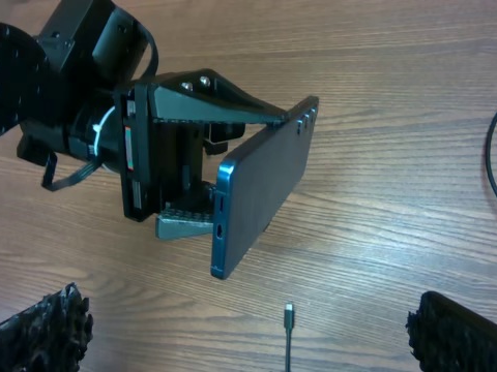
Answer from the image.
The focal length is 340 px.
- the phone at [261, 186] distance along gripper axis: 10.8 centimetres
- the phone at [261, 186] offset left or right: 0.3 centimetres right
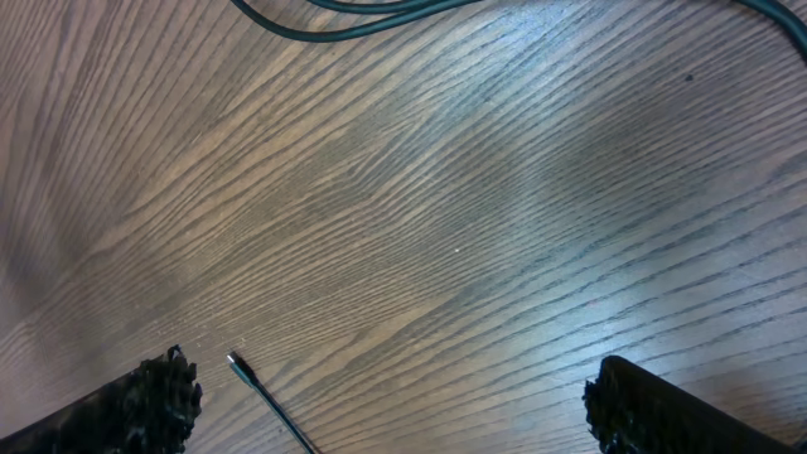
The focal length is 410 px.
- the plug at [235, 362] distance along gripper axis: 17.8 centimetres
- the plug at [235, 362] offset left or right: 13.3 centimetres left
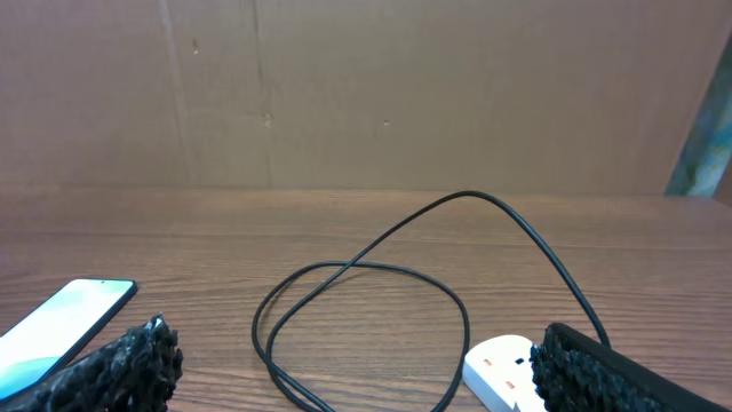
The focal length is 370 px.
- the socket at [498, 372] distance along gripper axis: 12.7 centimetres
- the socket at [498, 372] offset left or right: 10.0 centimetres right
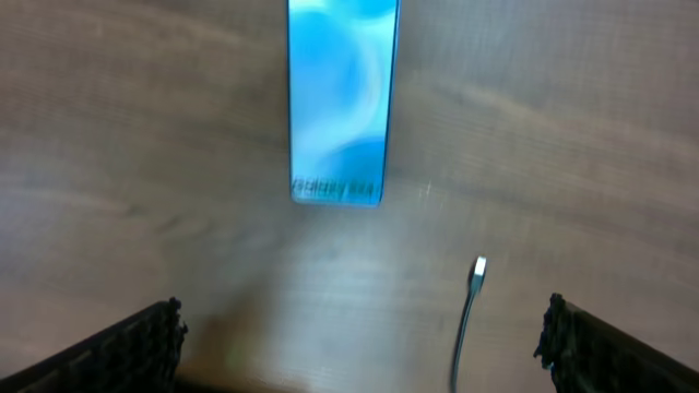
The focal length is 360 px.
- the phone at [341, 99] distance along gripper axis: 19.0 centimetres
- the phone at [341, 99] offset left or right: 0.6 centimetres left
